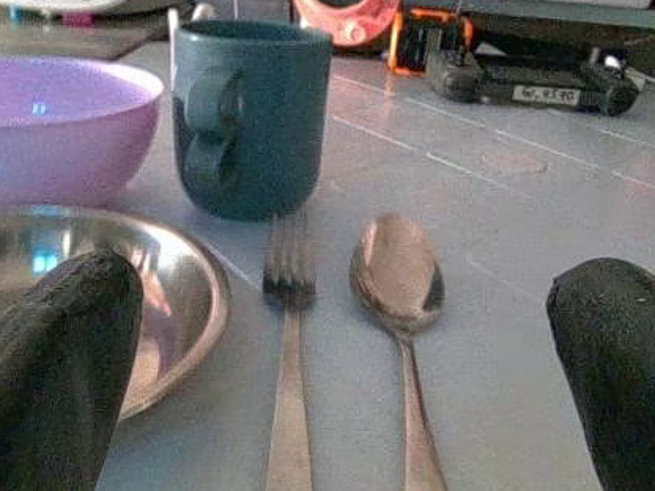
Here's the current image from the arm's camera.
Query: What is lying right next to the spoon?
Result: A metal fork is lying just to the left of the spoon.
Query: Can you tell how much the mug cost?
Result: No, I can't tell its price from the photo.
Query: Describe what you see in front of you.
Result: I see a grey tabletop with a fork, a spoon, a dark teal mug, a purple bowl and a shiny metal dish between my two dark gripper fingers, with some orange and black items in the background.
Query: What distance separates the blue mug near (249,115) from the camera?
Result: 11.1 inches
